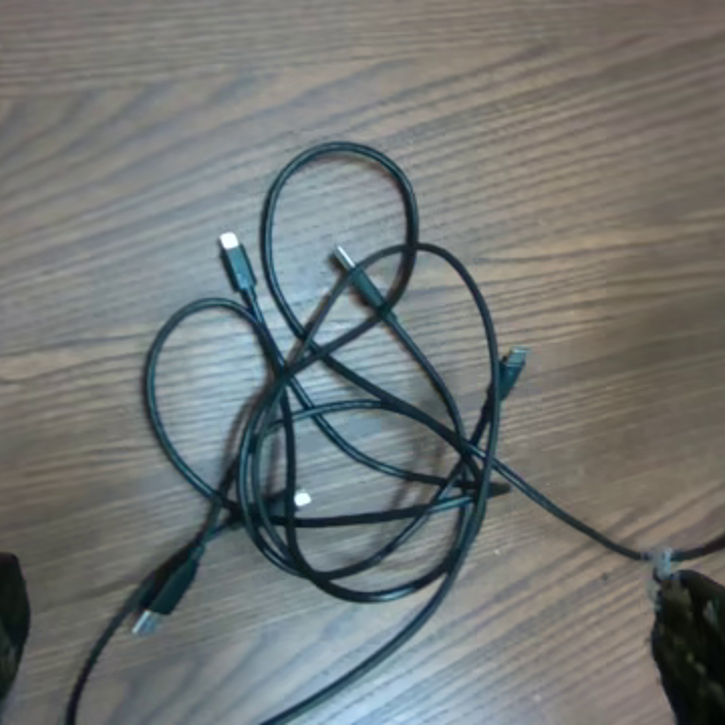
the small plug seen at column 234, row 252 left/right from fingers (cm; use signs: + is right) = -5.8
remaining stroke from the jaw tips to the small plug seen at column 234, row 252 (cm) = 25.0
